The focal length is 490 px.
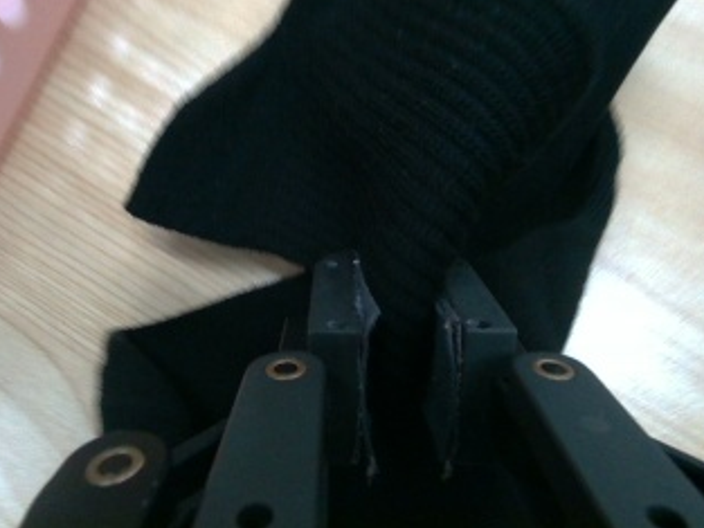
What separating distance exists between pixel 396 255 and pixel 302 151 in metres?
0.035

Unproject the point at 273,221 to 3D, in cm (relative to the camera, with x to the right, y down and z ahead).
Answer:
(-1.7, -0.9, 10.8)

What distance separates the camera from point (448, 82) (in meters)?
0.079

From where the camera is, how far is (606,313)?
12.9cm

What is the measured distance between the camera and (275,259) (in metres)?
0.114

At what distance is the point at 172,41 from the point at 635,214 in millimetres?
138

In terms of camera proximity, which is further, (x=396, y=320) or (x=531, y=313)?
(x=531, y=313)

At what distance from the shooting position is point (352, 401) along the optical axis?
0.250 feet

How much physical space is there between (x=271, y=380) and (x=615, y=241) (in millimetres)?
104

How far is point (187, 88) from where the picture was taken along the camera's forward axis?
13.7 cm

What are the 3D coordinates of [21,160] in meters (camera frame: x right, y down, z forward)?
(-0.092, -0.029, 0.134)

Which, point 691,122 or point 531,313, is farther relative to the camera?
point 691,122

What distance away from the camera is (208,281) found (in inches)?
5.05

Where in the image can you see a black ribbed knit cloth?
(410, 129)

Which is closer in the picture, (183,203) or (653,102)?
(183,203)

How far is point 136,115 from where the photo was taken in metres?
0.136

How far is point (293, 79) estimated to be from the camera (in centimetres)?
10.3

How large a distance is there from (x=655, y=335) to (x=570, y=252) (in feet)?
0.136
